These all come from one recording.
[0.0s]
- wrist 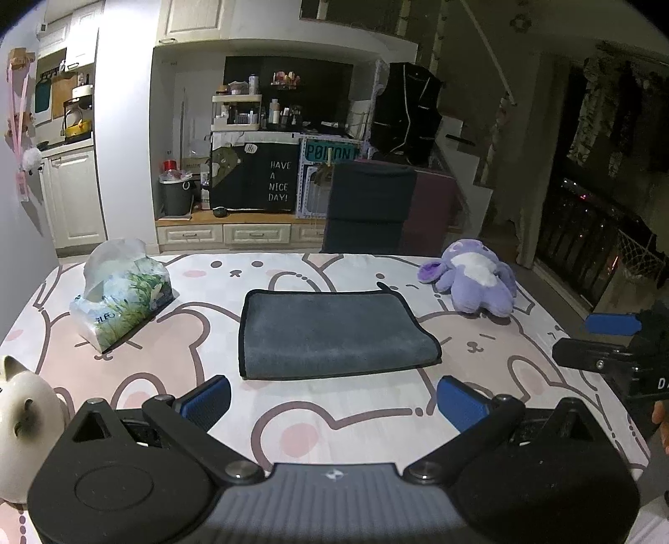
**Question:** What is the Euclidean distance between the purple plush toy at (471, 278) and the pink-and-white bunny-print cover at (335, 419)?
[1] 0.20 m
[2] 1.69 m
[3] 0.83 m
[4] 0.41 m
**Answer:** [4]

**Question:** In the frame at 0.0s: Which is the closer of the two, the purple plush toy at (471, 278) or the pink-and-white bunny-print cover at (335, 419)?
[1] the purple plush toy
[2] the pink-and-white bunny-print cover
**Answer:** [2]

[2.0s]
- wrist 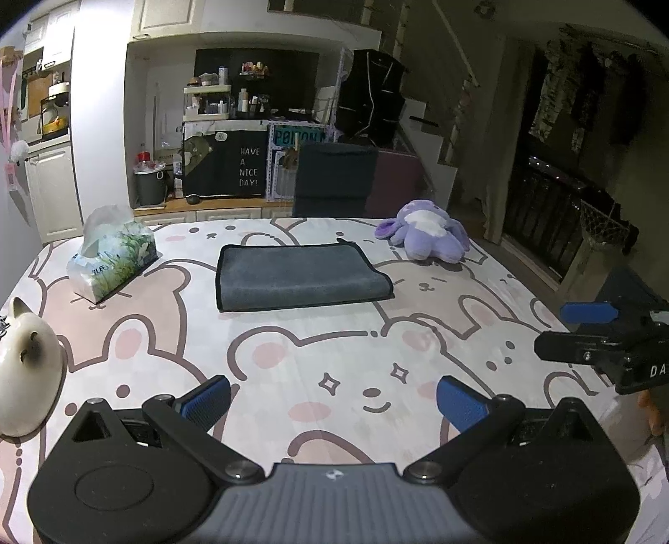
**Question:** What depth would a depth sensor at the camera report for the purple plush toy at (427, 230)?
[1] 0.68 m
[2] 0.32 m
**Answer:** [1]

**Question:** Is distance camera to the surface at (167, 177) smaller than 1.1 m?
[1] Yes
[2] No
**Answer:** [2]

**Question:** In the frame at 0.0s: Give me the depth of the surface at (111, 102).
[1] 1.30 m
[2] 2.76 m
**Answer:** [1]

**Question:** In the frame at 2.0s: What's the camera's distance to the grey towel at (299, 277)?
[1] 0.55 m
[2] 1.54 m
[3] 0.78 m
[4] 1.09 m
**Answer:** [1]

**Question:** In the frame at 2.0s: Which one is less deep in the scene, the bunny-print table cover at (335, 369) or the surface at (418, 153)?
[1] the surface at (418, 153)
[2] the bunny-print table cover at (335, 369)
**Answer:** [2]

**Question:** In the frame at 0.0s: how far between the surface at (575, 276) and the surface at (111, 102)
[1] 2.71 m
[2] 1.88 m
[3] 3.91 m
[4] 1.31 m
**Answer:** [3]

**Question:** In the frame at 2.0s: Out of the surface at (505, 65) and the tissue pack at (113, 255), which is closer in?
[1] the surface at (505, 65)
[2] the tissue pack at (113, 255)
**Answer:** [2]

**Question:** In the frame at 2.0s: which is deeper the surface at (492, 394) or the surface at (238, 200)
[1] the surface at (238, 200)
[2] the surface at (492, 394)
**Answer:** [1]

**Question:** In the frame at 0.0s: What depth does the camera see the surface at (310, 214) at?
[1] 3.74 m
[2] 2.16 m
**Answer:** [2]

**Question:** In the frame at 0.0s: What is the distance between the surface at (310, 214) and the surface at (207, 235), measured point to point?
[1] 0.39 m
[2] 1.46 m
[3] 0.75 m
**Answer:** [3]

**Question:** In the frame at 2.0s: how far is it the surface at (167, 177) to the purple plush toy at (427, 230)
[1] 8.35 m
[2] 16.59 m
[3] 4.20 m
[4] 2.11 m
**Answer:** [4]

